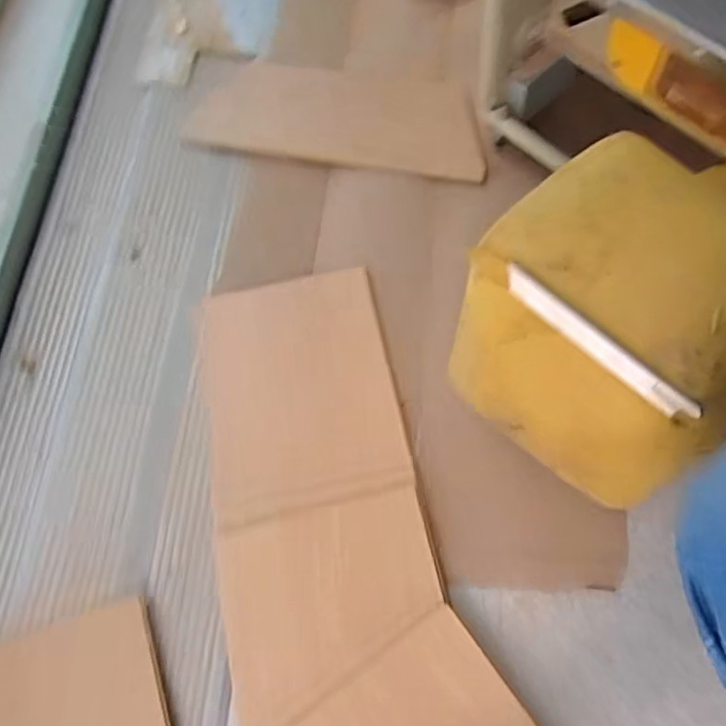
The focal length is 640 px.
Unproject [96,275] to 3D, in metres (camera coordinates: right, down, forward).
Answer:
(-0.313, -0.102, 0.779)

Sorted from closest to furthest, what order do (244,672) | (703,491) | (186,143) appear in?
1. (703,491)
2. (244,672)
3. (186,143)

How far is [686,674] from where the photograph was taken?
559 millimetres

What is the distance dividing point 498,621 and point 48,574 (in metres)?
0.440

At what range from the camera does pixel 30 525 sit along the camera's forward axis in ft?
2.145

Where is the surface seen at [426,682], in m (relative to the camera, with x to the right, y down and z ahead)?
(0.058, 0.292, 0.567)

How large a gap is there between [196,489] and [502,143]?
543 mm

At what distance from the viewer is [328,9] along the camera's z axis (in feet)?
3.402

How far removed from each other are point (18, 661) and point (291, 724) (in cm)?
26.1

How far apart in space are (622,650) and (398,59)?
0.778 metres

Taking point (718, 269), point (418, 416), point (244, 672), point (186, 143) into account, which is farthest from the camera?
point (186, 143)

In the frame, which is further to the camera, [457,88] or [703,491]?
[457,88]

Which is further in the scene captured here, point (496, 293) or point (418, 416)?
point (418, 416)

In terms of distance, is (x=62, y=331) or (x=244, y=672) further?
(x=62, y=331)

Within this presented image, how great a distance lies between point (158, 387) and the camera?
2.357ft

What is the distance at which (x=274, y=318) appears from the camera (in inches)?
28.32

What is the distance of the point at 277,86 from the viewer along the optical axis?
2.869ft

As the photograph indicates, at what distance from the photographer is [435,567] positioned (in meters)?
0.611

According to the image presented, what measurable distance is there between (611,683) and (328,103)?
74.0cm

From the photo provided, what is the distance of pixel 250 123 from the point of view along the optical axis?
2.800 ft

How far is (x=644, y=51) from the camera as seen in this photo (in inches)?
23.57

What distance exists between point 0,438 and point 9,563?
13.5 centimetres

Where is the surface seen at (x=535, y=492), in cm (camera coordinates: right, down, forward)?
(17.8, 13.4, 64.2)
